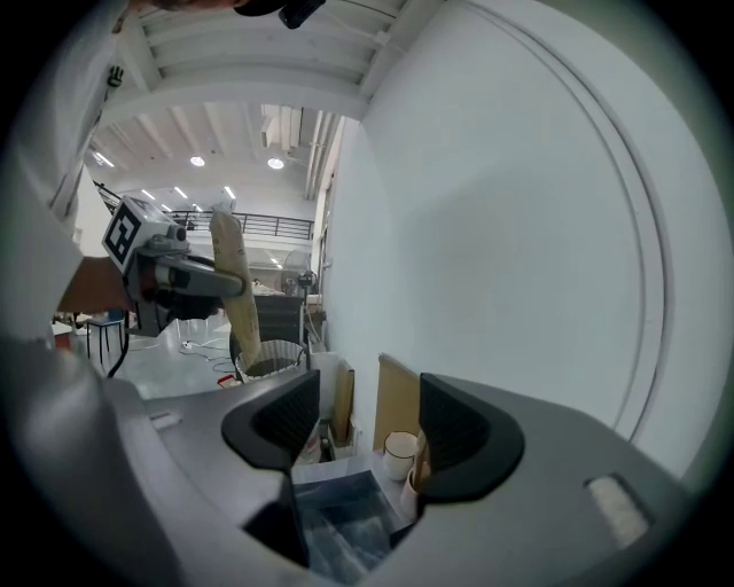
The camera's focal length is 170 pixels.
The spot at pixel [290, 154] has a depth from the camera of 447.1 centimeters.
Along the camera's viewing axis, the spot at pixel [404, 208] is 54.5 centimeters out.
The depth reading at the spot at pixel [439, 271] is 38.9 centimeters.
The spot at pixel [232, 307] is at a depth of 17.8 centimeters.
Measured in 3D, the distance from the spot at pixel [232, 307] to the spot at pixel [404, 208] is 54.7 centimeters.
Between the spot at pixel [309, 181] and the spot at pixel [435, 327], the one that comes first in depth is the spot at pixel [435, 327].
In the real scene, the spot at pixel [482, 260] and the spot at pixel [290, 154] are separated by 657.2 centimeters, point to point.
